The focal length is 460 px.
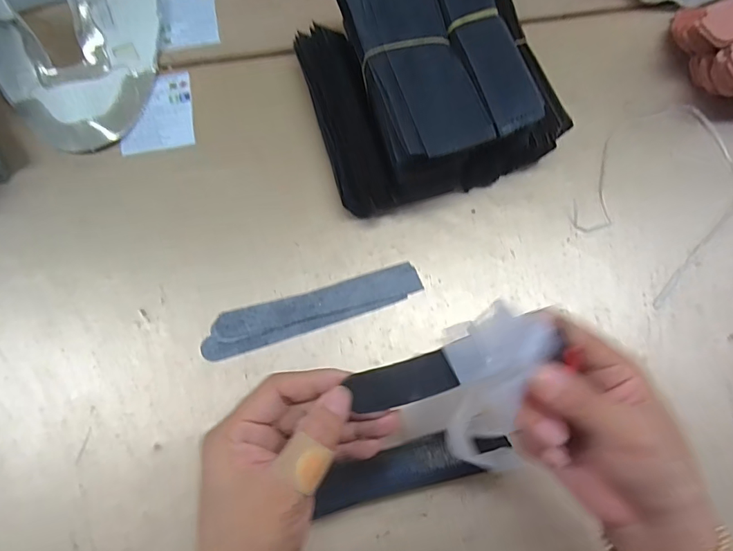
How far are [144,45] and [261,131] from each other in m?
0.153

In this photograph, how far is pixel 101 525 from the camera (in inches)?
13.73

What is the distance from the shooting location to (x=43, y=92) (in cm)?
44.5

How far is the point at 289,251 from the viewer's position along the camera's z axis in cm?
41.7

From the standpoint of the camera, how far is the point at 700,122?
17.25 inches

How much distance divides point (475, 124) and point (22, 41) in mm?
436

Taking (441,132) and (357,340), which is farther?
(357,340)

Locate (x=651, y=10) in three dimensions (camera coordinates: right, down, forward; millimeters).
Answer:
(297, -276, 476)

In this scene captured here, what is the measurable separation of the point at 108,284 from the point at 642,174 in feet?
1.632

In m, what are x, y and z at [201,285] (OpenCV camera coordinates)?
(-0.146, 0.009, 0.404)

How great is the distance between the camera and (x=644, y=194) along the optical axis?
1.372 feet

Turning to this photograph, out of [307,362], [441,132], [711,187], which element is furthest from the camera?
[711,187]

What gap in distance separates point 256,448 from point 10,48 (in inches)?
19.06

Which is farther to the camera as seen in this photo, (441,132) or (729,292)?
(729,292)

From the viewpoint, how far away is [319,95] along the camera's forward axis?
41.7cm

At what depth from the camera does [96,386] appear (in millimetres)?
379

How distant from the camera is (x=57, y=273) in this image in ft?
1.360

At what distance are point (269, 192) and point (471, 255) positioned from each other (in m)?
0.198

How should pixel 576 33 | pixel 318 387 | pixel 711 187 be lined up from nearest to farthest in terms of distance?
pixel 318 387
pixel 711 187
pixel 576 33

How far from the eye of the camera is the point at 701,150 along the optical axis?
43.2 centimetres

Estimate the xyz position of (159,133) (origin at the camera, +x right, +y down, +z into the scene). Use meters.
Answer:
(-0.205, -0.140, 0.452)

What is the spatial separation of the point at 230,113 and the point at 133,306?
0.687 ft

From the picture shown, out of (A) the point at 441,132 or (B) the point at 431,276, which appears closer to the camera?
(A) the point at 441,132
